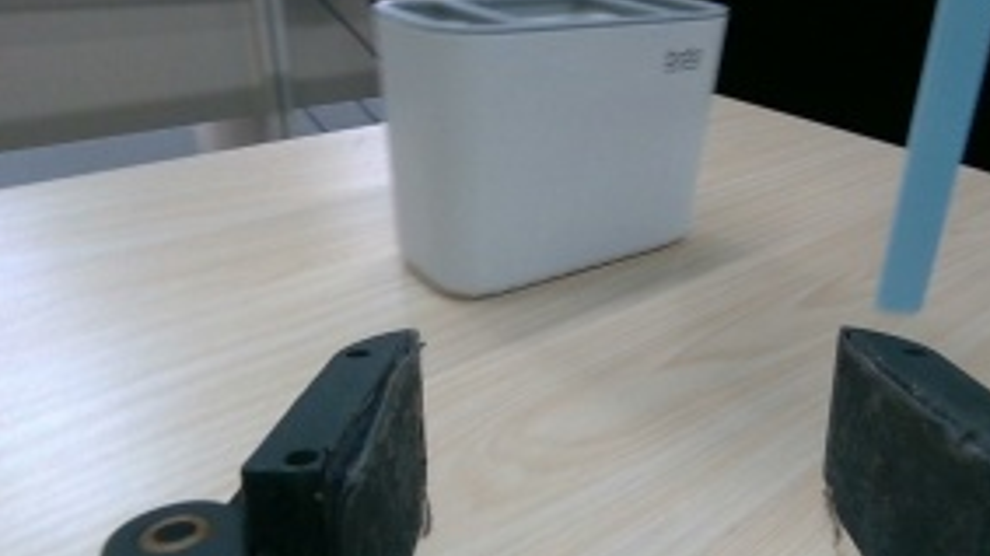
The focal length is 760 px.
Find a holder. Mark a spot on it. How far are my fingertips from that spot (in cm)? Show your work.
Where the fingertips would meet: at (635, 379), depth ≈ 11.4 cm
Holder: at (557, 134), depth ≈ 30.7 cm
Forward = object depth − fingertip depth = 30.7 − 11.4 = 19.3 cm
Right of the fingertips ≈ -1.5 cm
Down from the fingertips ≈ -8.6 cm
Distance = √(forward² + right² + down²) = √(19.3² + (-1.5)² + (-8.6)²) = 21.2 cm
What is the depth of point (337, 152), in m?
0.487
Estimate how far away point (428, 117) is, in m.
0.291
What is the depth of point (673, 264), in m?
0.374
